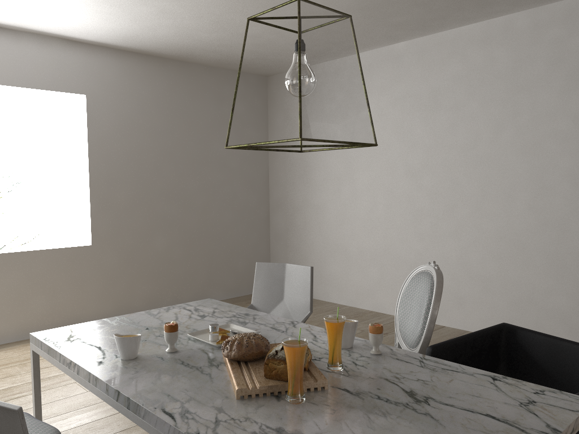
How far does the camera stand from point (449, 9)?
3.48 m

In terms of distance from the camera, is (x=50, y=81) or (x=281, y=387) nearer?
(x=281, y=387)

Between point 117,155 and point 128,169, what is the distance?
16 centimetres

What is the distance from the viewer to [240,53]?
179 inches

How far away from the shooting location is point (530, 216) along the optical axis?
357 centimetres

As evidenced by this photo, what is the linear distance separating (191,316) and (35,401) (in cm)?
69

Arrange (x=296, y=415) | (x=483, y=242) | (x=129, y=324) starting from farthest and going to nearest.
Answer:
(x=483, y=242) → (x=129, y=324) → (x=296, y=415)

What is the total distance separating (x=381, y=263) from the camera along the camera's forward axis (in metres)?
4.54

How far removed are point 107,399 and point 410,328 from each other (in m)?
1.23

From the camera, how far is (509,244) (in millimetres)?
3686

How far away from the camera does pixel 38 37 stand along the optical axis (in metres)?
3.91

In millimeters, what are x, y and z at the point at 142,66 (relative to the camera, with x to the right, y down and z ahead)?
(-1326, -1356, 4513)

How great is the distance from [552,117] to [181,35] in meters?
2.82

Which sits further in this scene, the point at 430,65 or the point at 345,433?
the point at 430,65

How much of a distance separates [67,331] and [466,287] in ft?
9.82

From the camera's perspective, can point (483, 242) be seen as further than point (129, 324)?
Yes

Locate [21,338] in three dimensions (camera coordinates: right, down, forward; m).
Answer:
(-2.08, 0.95, 3.90)

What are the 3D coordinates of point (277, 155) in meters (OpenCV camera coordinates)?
(-0.13, -0.68, 5.47)

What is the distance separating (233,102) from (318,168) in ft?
12.0

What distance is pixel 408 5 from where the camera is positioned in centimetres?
341

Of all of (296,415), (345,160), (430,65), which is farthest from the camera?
(345,160)

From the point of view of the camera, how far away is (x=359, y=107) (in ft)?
4.51

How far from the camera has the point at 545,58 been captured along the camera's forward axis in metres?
3.44
